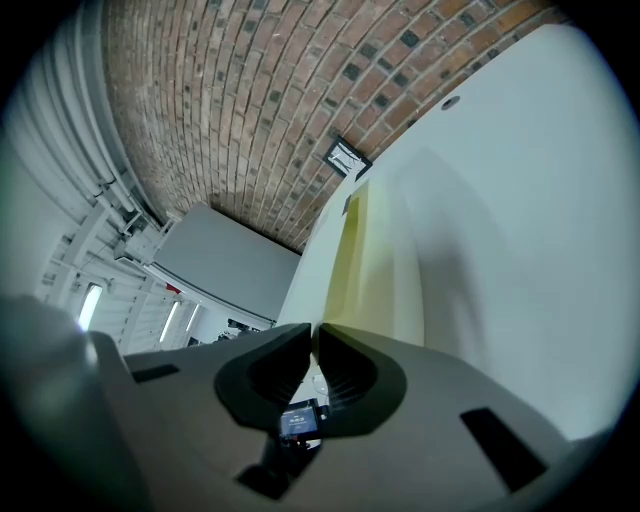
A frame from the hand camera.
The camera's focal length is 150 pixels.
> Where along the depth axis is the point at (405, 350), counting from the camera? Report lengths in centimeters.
around 6.2 cm
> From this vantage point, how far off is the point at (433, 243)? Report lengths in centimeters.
around 16.5 cm
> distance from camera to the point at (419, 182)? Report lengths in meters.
around 0.230 m
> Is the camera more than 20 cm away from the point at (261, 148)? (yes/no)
yes
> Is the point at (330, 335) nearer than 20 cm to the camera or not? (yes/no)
yes
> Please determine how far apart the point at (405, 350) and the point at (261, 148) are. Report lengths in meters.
around 0.741 m
